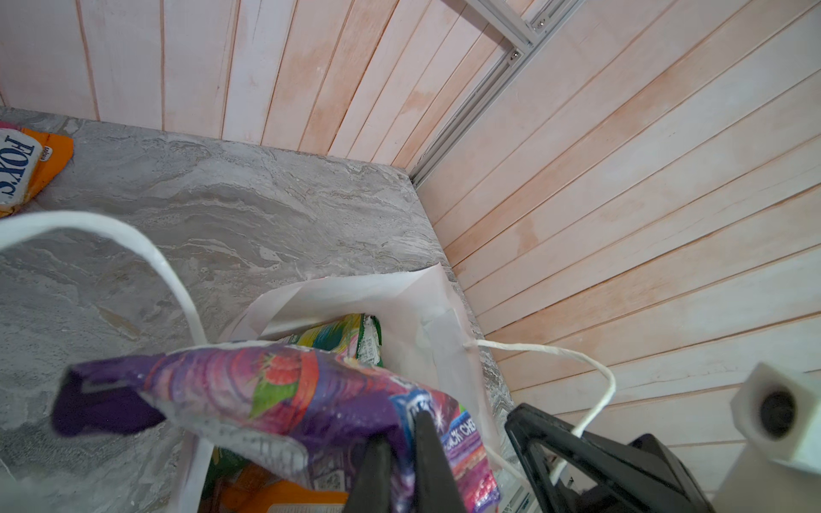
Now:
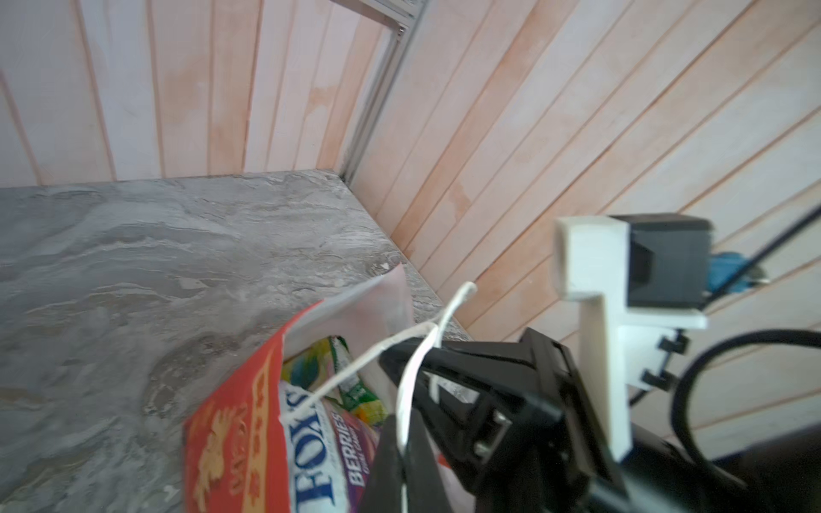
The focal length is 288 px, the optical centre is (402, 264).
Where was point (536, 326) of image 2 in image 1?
[573, 385]
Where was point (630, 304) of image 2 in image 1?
moved
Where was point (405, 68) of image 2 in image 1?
[506, 91]
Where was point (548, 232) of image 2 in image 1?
[614, 298]
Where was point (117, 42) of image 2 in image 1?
[263, 18]
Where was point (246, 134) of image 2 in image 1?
[341, 121]
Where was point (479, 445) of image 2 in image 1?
moved
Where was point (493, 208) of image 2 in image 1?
[560, 255]
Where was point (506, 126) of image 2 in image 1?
[599, 179]
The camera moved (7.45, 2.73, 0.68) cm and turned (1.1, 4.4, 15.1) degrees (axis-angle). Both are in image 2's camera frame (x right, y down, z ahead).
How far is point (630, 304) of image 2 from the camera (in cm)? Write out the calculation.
Same point in image 1: it moved, so can't triangulate
Depth ≈ 11.0 cm
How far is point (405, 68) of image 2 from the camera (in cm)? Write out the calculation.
Same point in image 1: (506, 91)
Lens distortion: small, but non-square pixels can throw off triangulation
Depth ≈ 64.7 cm
